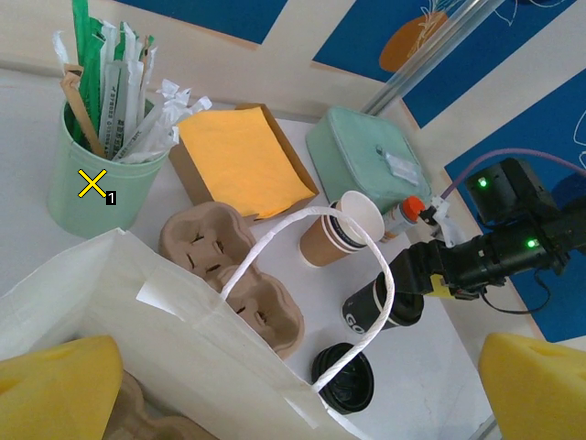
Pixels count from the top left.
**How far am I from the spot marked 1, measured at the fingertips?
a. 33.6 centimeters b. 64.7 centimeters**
a.

